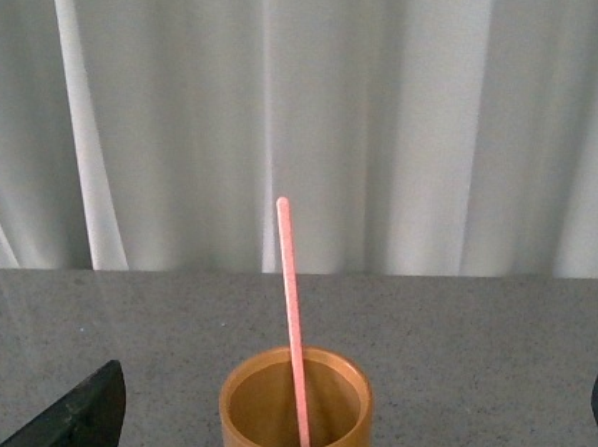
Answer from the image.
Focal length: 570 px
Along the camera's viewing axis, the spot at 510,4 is 50.4 centimetres out.
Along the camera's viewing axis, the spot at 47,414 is 8.1 centimetres out.
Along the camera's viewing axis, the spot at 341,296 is 61.9 centimetres out.
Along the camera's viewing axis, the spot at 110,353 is 53.9 centimetres out.
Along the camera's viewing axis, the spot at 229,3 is 54.6 centimetres out.
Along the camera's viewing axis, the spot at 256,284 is 64.2 centimetres out.
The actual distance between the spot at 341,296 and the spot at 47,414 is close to 54.7 centimetres.
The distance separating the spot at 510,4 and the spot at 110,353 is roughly 48.4 centimetres.
